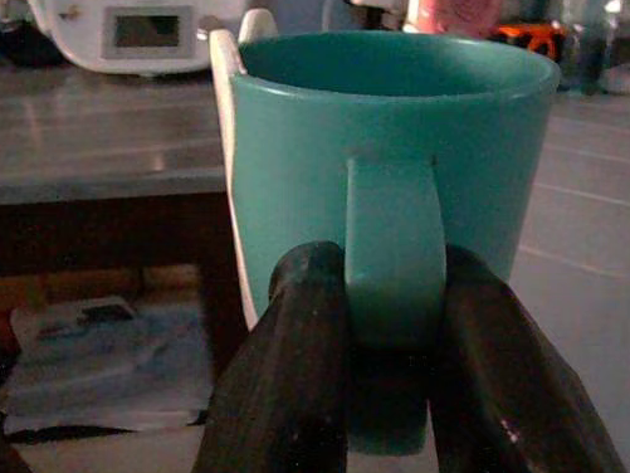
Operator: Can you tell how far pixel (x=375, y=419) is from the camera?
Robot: It's roughly 8.4cm from the lens.
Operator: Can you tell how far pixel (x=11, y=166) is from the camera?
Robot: It's roughly 42.3cm from the lens.
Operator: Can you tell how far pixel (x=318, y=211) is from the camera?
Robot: It's roughly 9.9cm from the lens.
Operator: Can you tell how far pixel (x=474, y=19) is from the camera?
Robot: It's roughly 65.0cm from the lens.
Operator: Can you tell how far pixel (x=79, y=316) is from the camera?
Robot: It's roughly 97.4cm from the lens.
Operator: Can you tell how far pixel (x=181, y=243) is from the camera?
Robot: It's roughly 43.9cm from the lens.
